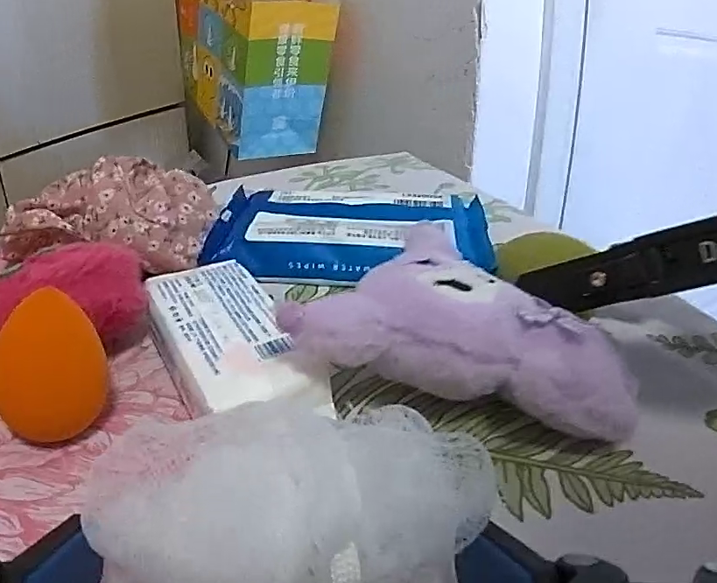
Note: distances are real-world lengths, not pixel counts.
How far is point (631, 482) located from point (281, 567)?
around 13.0cm
Ranking point (339, 304) and point (712, 408) by distance from the camera, which comes out farther?
point (712, 408)
From this vantage point, how far off is point (589, 177)?
around 73.1cm
From where the camera stands, is point (631, 482) or point (206, 41) closer?
point (631, 482)
point (496, 411) vs point (281, 567), which is further away
point (496, 411)
